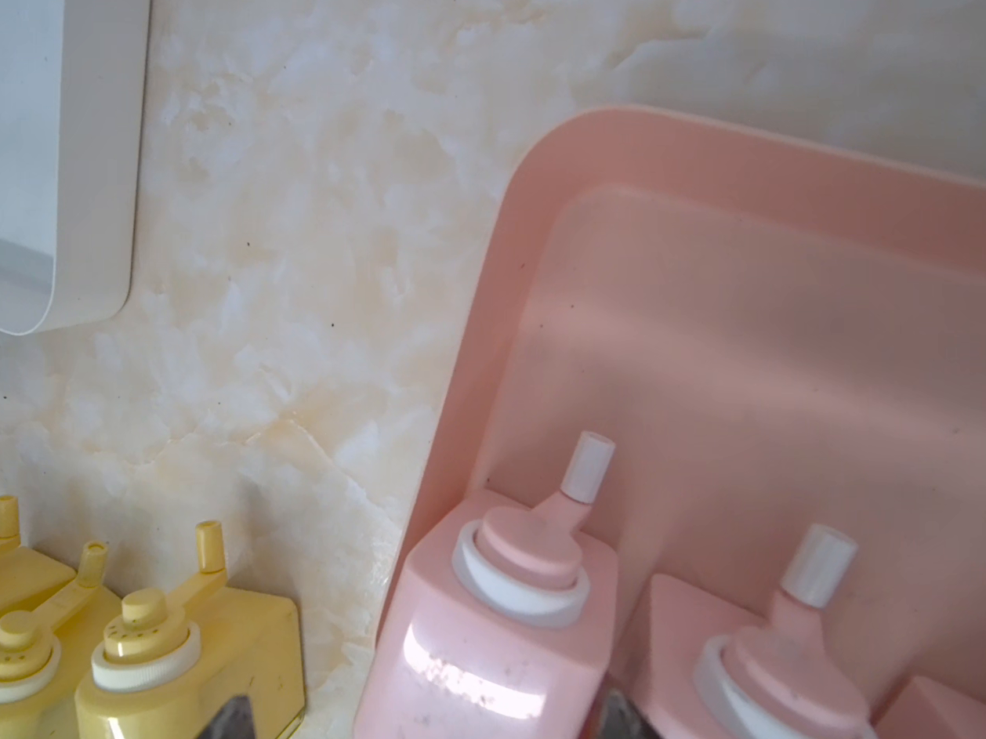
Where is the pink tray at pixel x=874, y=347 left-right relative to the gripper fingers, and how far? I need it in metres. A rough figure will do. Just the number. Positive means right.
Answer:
0.13
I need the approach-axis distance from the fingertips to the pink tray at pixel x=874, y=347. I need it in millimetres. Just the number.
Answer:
82
